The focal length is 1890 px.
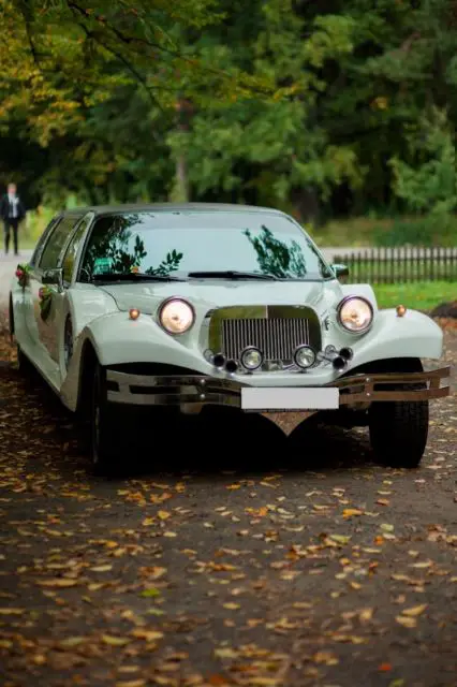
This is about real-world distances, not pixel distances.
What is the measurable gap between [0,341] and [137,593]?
1574 centimetres

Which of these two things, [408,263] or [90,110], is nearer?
[408,263]

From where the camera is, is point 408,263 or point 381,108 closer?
point 408,263

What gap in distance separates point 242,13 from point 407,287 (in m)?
32.8

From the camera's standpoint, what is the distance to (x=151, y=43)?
79.0 ft

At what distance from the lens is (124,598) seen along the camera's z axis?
309 inches

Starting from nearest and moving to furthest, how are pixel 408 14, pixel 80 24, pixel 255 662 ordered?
1. pixel 255 662
2. pixel 80 24
3. pixel 408 14

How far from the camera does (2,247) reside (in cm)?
5880

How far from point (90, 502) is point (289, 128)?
55.5 m

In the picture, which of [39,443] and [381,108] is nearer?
[39,443]

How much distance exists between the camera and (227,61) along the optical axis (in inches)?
2590

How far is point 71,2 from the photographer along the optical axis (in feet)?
68.7

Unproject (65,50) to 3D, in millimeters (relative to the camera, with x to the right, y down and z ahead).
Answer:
(-2416, -4346, 28077)

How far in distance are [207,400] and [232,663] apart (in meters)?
4.37

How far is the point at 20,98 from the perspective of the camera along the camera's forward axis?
41220 mm

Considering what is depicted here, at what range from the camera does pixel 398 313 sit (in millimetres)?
11777

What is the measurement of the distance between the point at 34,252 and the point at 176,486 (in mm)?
6202

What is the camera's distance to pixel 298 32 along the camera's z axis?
67249 mm

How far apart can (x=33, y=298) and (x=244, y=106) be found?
170 ft

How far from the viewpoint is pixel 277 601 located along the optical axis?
777 cm

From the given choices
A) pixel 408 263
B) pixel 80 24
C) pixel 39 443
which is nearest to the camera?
pixel 39 443

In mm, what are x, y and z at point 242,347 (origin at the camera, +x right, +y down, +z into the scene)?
(86, 22, 11212)

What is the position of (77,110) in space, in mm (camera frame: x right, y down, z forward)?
(-6306, -9763, 79026)
